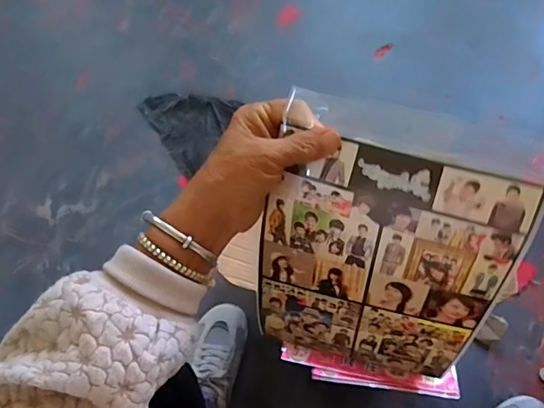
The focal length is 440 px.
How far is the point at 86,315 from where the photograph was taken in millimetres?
264

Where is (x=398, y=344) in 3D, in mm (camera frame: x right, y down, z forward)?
(114, 126, 391)

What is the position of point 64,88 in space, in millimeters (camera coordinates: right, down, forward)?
(-475, -266, 1056)

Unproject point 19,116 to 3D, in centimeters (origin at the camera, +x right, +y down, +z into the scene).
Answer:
(-56.0, -19.6, 103.0)

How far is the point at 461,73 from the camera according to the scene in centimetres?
98.6

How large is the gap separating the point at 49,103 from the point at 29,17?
0.263 metres

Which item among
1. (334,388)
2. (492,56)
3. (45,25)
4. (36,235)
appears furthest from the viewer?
(45,25)

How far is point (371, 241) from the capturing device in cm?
31.9

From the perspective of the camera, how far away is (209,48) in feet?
3.424

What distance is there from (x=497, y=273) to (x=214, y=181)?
0.202 metres

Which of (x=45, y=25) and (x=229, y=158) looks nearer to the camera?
(x=229, y=158)

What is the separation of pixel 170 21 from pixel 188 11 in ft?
0.167

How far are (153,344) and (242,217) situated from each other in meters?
0.100

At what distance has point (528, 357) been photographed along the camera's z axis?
2.363 feet

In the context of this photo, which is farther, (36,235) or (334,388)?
(36,235)

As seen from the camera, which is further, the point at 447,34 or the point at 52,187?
the point at 447,34

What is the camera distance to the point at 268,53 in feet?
3.325

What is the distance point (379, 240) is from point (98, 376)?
198mm

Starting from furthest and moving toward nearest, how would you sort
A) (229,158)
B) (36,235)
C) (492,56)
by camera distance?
(492,56) > (36,235) > (229,158)

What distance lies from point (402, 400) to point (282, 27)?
2.742 ft

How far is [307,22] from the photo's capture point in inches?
41.75

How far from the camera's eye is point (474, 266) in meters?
0.299

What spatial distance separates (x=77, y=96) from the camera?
104.6cm
